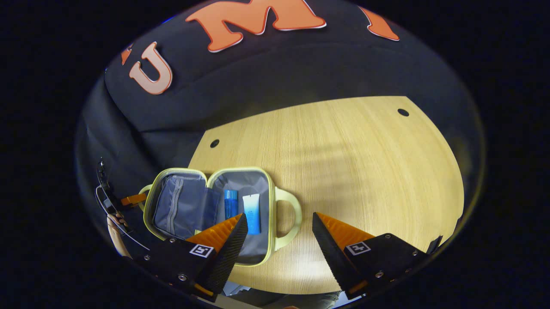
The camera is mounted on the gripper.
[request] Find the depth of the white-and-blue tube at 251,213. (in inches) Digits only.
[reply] 12.4
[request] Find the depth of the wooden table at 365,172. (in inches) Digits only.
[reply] 12.2
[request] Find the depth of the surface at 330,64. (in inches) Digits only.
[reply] 12.6
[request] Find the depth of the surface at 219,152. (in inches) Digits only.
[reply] 21.5
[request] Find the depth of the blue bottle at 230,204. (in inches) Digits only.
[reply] 13.6
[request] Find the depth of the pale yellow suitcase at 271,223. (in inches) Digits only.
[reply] 9.9
